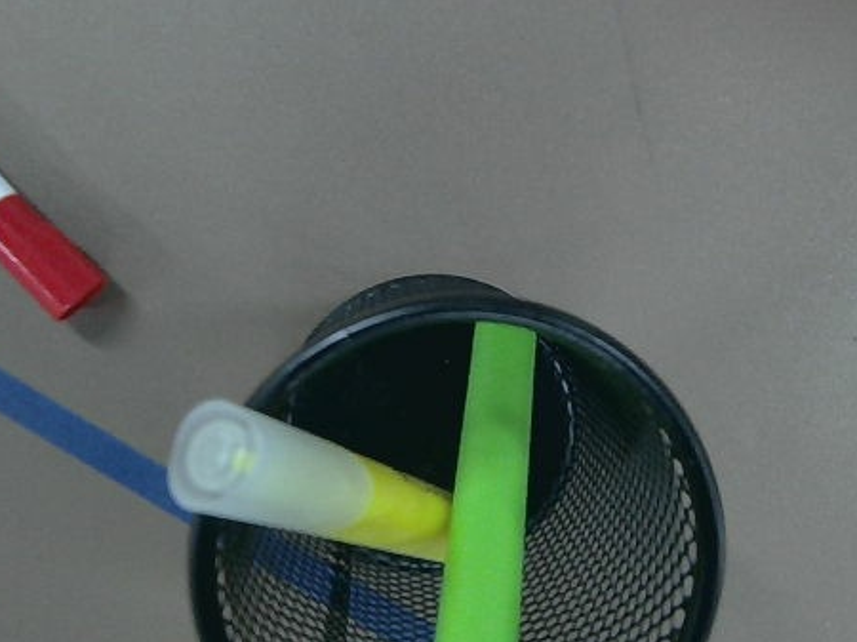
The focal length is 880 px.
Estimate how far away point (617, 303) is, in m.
0.244
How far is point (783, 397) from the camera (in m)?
0.250
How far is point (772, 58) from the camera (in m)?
0.243
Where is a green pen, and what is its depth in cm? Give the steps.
Location: (482, 534)
Opposite edges: (449, 530), (523, 535)
Apparent size = √((523 - 449)² + (535 - 530)²) = 74 px
True size ≈ 1.4 cm
Depth = focal length · true size / apparent size = 880 · 1.4 / 74 = 16.6 cm
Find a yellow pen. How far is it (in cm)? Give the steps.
Location: (303, 475)
Opposite edges: (302, 532), (319, 438)
Apparent size = √((319 - 302)² + (532 - 438)²) = 96 px
True size ≈ 1.5 cm
Depth = focal length · true size / apparent size = 880 · 1.5 / 96 = 13.8 cm
